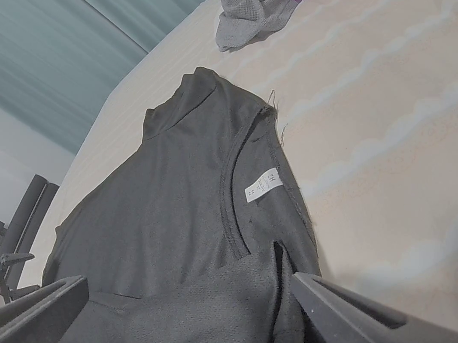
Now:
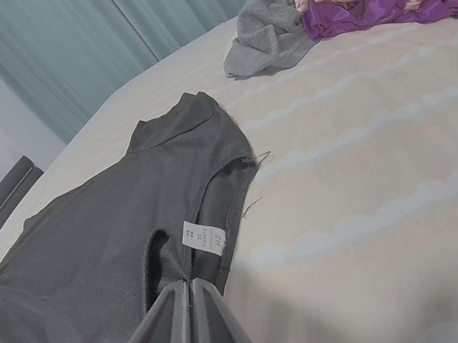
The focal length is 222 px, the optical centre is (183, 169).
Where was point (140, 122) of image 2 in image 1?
[148, 111]
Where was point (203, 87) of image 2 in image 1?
[201, 64]
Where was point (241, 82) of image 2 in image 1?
[237, 53]
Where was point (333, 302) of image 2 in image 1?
[365, 215]
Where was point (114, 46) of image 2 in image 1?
[101, 49]
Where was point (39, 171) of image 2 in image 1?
[55, 186]
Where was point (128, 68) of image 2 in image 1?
[119, 67]
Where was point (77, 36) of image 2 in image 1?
[62, 47]
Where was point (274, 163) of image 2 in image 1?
[285, 115]
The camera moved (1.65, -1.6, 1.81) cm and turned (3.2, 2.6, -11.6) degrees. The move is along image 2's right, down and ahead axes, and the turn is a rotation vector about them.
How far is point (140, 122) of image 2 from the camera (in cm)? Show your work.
Match in image 1: (148, 111)
Lens distortion: small
Corrected for the turn = (148, 111) rotated by (-3.2, -2.6, 11.6) degrees = (149, 117)
Disparity in x = 149 − 140 = 9 px, too small to triangulate
Depth by eye ≈ 41.7 cm
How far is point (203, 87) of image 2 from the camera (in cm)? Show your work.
Match in image 1: (201, 64)
Lens distortion: too large to triangulate
Depth by eye ≈ 43.2 cm
